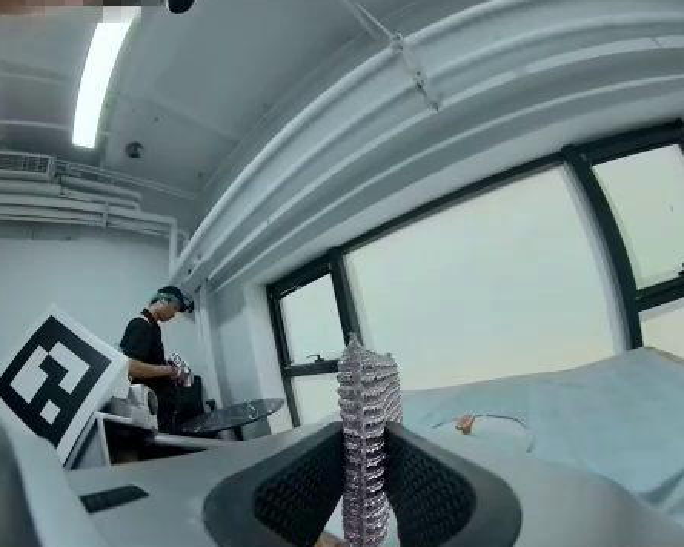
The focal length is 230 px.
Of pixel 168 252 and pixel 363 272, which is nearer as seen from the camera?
pixel 363 272

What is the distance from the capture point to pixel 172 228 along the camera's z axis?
247.7 centimetres

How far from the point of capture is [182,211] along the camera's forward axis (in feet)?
8.825

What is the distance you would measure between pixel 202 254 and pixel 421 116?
205.5 centimetres

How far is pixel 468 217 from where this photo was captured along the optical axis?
132.3 cm

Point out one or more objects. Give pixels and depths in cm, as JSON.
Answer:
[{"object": "sponge", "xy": [366, 427], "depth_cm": 7.7}]

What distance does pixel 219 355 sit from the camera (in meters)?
2.434

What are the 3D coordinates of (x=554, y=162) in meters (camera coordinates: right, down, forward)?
(1.160, -0.683, 0.965)

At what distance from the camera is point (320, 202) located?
1.631m

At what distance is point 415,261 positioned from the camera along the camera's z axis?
4.987 ft

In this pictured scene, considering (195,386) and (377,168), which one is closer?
(377,168)

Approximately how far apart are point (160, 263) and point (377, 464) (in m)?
3.247

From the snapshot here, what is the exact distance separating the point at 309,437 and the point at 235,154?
2875 millimetres

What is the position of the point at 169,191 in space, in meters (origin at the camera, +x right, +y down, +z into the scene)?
(-2.151, -1.086, 2.564)

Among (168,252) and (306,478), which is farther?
(168,252)

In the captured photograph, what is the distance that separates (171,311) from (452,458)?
1.964m

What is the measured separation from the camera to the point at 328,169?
1.324m

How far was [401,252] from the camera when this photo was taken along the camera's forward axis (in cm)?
159.6
